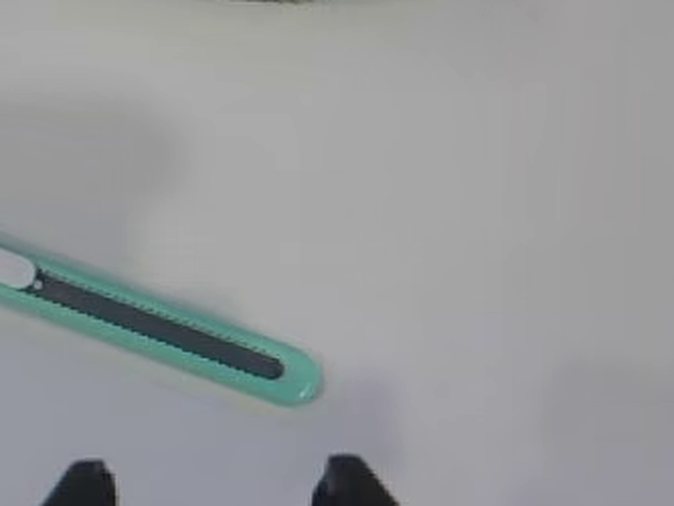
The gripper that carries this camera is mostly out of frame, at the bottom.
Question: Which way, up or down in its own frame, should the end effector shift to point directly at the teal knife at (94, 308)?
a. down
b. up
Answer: a

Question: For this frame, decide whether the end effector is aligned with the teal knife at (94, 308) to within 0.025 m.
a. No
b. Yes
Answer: a

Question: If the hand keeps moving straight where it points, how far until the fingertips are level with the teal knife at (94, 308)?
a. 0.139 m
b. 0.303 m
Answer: a

